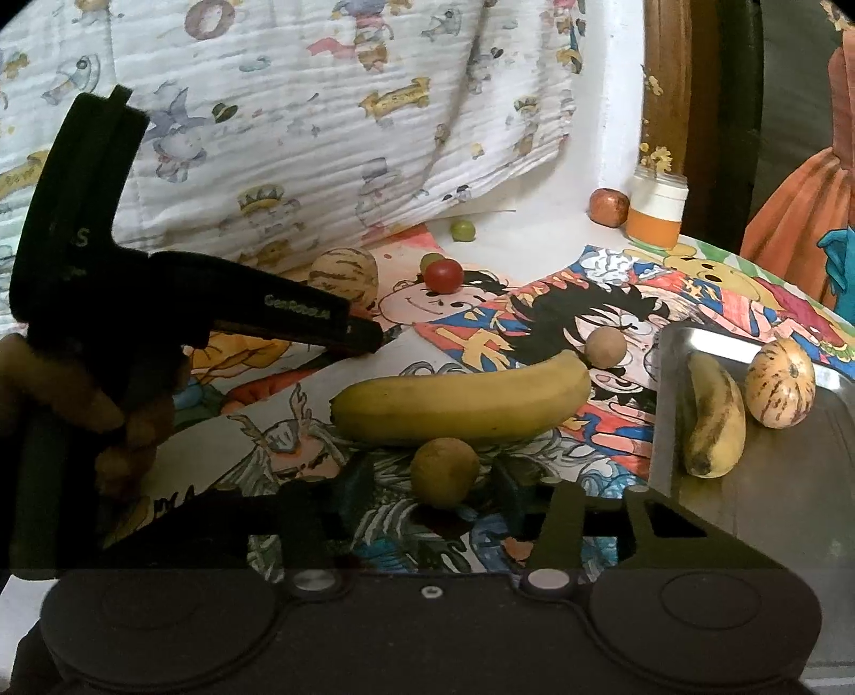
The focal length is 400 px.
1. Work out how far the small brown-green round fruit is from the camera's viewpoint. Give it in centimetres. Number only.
14.5
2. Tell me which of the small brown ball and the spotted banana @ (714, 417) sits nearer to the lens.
spotted banana
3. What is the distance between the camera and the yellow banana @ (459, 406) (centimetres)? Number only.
16.4
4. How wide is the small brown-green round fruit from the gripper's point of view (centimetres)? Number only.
2.6
